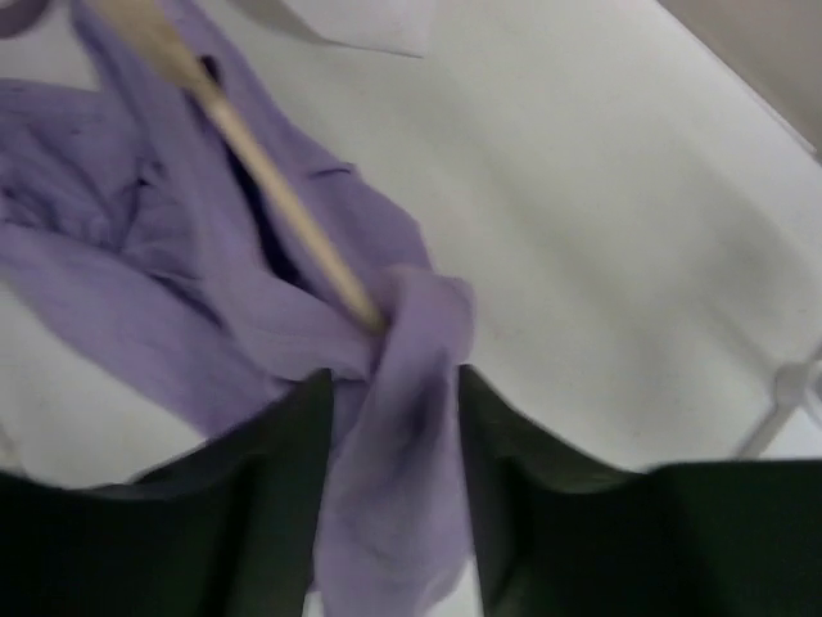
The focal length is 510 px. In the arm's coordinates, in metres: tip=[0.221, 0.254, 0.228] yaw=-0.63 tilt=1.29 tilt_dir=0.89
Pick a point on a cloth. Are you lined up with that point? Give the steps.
Cloth: pixel (141, 250)
Going straight down, the gripper lands at: (358, 464)
Error right in the picture ≈ -0.153 m
Error up in the picture ≈ 0.135 m
Picture right, in the arm's axes = (cos(yaw), sin(yaw)) = (cos(-0.63), sin(-0.63)) = (0.808, -0.589)
Picture up, in the arm's axes = (-sin(yaw), cos(yaw)) = (0.589, 0.808)
Move = error right × picture right + error up × picture up = -0.153 × (0.808, -0.589) + 0.135 × (0.589, 0.808) = (-0.044, 0.199) m
Target = tip + move = (0.221, 0.254) + (-0.044, 0.199) = (0.177, 0.453) m
Distance to move = √((-0.044)² + 0.199²) = 0.204 m
Lined up (within 0.02 m)? 0.204 ≥ 0.02, so no
